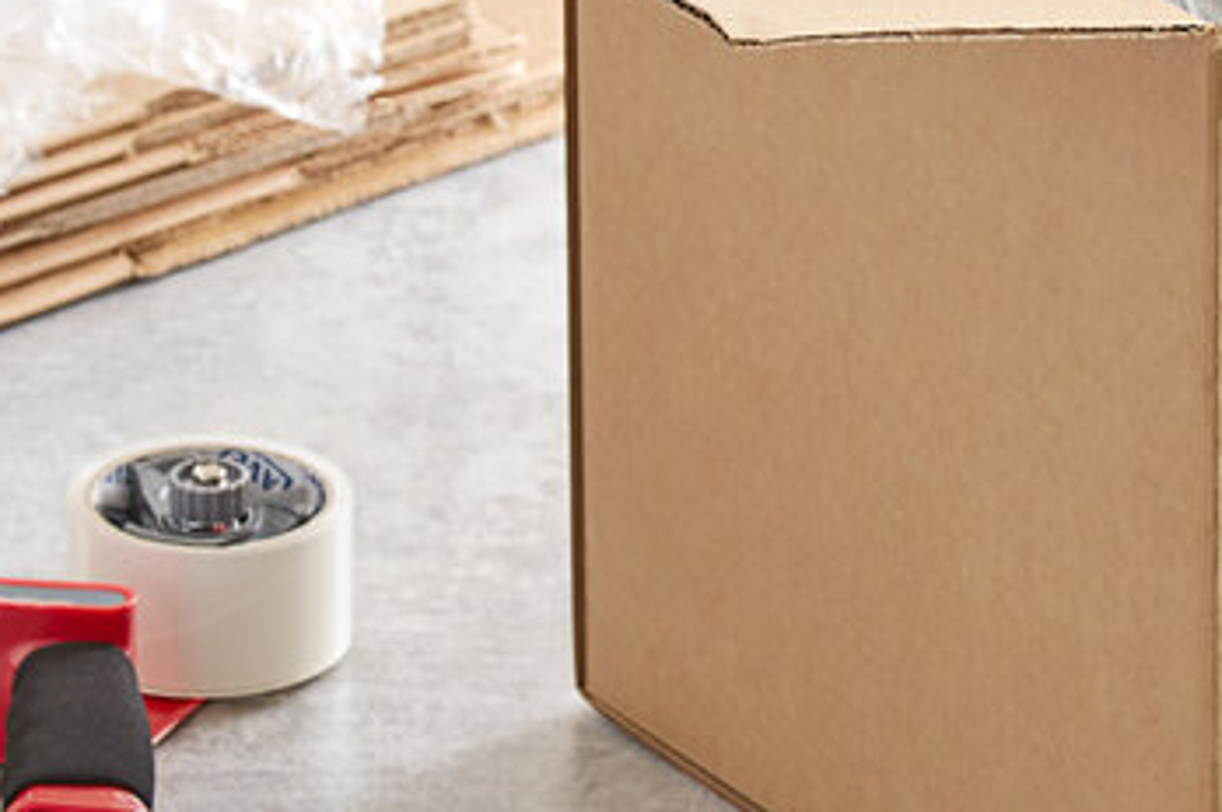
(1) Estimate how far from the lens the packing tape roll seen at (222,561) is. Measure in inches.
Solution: 76.6 inches.
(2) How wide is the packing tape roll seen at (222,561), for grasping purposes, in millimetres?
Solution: 95 millimetres.
